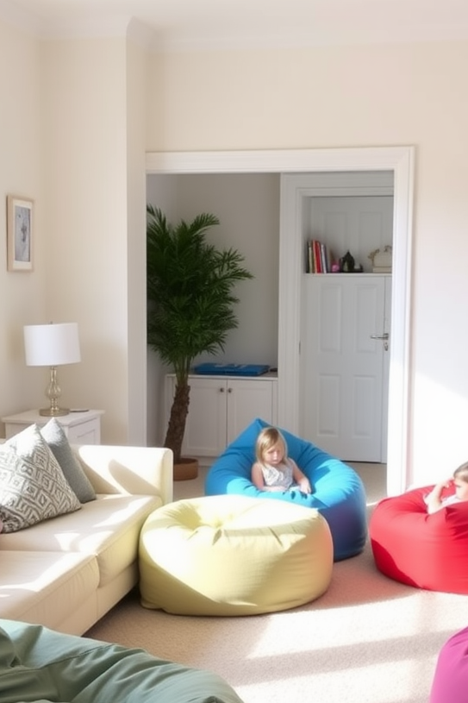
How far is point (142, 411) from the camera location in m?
5.92

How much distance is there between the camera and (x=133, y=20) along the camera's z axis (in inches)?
214

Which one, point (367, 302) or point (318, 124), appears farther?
point (367, 302)

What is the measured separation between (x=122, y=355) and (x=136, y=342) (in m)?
0.17

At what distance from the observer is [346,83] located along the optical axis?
217 inches

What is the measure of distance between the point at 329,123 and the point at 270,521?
257 centimetres

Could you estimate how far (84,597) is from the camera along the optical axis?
3.42 metres

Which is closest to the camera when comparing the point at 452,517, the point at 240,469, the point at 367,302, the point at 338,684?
the point at 338,684

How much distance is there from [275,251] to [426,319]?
81.9 inches

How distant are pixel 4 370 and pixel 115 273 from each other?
874 millimetres

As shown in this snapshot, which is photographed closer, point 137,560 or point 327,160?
point 137,560

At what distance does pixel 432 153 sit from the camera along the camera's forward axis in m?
5.41

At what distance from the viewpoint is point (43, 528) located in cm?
380

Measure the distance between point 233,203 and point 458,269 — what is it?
2.47 m

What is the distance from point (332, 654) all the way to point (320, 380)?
389cm

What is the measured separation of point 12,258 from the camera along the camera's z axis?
5.25 metres

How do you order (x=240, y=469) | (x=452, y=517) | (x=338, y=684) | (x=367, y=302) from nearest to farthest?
1. (x=338, y=684)
2. (x=452, y=517)
3. (x=240, y=469)
4. (x=367, y=302)

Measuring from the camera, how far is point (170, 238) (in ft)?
22.0

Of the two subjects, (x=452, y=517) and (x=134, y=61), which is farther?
(x=134, y=61)

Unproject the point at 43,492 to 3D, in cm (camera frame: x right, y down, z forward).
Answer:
(-78, 58, 388)

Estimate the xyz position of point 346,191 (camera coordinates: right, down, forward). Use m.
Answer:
(0.83, -1.18, 6.95)

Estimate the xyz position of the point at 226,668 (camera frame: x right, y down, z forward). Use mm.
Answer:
(-27, 1117, 3309)

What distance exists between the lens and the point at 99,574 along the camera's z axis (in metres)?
3.57
